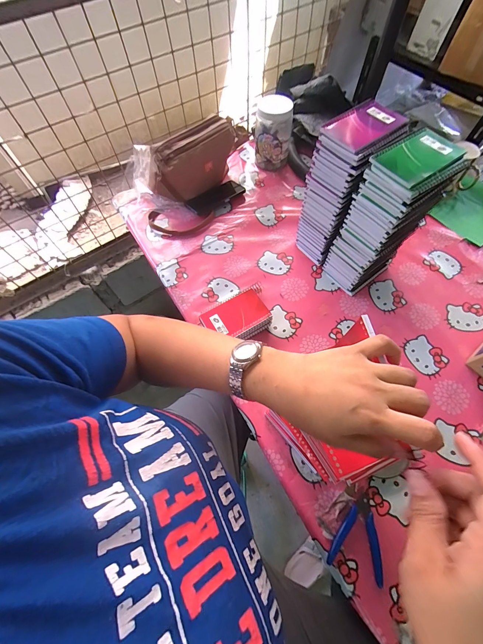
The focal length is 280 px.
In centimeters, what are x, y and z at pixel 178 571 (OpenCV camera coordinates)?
(-4.5, 17.9, 19.9)

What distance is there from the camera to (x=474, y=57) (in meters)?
0.683

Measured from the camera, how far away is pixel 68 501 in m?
0.173

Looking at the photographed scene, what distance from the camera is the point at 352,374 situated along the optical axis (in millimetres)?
232

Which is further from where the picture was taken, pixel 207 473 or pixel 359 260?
pixel 359 260

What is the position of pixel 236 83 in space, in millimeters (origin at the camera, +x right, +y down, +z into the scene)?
(-16, -712, 828)

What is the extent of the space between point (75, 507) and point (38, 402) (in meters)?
0.073

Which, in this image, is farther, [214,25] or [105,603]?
[214,25]

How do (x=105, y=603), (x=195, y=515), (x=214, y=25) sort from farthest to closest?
(x=214, y=25), (x=195, y=515), (x=105, y=603)

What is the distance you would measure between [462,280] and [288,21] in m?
0.840

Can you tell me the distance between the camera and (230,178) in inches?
33.34

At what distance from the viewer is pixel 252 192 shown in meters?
0.816

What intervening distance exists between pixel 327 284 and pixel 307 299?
6.9cm

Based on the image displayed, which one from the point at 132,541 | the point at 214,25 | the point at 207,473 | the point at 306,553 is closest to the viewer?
the point at 132,541

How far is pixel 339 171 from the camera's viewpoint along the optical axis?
492 millimetres

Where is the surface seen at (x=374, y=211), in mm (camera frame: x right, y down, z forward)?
(226, -188, 472)

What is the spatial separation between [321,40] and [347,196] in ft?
2.374

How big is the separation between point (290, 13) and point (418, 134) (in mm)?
628

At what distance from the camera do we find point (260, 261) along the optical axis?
2.293 ft

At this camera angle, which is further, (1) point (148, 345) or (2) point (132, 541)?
(1) point (148, 345)

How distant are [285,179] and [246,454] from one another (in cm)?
103.5

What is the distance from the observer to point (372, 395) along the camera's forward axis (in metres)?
0.220

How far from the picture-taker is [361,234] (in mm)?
524
